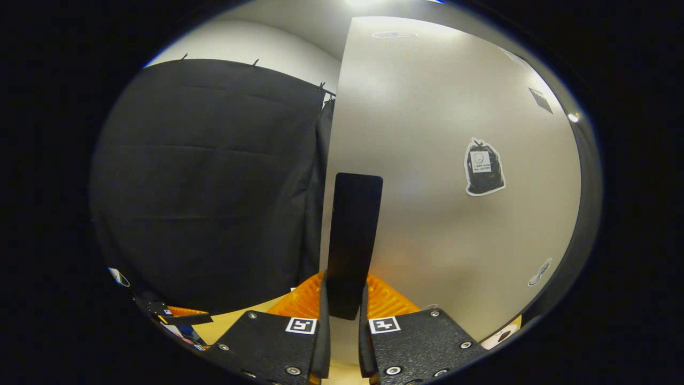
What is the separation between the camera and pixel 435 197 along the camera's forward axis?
0.141 meters

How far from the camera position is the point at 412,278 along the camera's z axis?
146mm

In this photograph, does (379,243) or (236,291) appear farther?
(236,291)

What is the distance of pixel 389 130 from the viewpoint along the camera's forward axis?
6.32 inches

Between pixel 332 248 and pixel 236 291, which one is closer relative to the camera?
pixel 332 248

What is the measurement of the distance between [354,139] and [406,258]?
0.151 m

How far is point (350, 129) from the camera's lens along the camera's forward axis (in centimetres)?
17.7

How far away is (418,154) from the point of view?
0.488ft

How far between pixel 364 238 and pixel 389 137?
0.115 m

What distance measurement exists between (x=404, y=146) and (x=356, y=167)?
2.17 inches

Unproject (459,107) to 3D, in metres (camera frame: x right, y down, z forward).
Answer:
(0.126, -0.109, 0.127)

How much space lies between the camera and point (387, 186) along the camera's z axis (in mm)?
160

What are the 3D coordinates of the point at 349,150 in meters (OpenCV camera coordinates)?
(0.007, -0.056, 0.177)

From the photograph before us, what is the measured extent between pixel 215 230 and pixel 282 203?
271mm

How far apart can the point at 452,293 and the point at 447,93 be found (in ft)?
0.819

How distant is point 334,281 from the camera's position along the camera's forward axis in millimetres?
131

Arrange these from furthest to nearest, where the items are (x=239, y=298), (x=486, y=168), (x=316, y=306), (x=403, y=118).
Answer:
(x=239, y=298)
(x=403, y=118)
(x=486, y=168)
(x=316, y=306)

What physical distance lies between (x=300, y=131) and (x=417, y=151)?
53.6 cm

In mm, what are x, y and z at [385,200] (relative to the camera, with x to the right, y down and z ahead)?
(40, 4, 159)

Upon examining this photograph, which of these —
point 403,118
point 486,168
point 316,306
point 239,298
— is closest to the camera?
point 316,306

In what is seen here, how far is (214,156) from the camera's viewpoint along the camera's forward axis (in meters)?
0.429

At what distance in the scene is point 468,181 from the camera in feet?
0.417

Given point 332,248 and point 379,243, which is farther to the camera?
point 379,243
